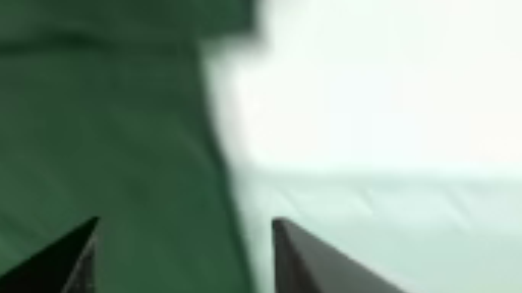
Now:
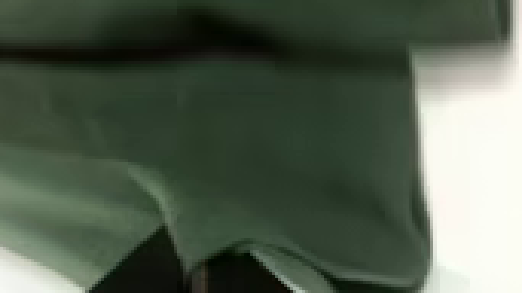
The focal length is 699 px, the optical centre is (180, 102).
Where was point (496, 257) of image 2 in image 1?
[278, 152]
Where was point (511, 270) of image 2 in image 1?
[288, 158]
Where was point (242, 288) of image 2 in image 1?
on the gripper
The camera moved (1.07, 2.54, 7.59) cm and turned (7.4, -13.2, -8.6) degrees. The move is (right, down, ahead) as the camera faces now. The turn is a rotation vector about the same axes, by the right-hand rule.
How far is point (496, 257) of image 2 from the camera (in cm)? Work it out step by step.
In image 1: (278, 152)
Lens distortion: small
With the camera's turn undone = (278, 152) rotated by (-7.4, 13.2, 8.6) degrees = (438, 278)
Parallax in x = 438 - 496 = -58 px
Pixels from centre = 438 - 180 = 258 px
Depth = (focal length · move right - pixels from centre · move ahead) / parallax = (699 · 1.07 - 258 · 7.59) / (-58) = (747.93 - 1958.22) / (-58) = -1210.29 / (-58) = 20.9 cm
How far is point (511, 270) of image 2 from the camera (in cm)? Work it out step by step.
In image 1: (288, 158)
Lens distortion: small
With the camera's turn undone = (288, 158) rotated by (-7.4, 13.2, 8.6) degrees = (448, 287)
Parallax in x = 448 - 511 = -63 px
Pixels from centre = 448 - 180 = 268 px
Depth = (focal length · move right - pixels from centre · move ahead) / parallax = (699 · 1.07 - 268 · 7.59) / (-63) = (747.93 - 2034.12) / (-63) = -1286.19 / (-63) = 20.4 cm
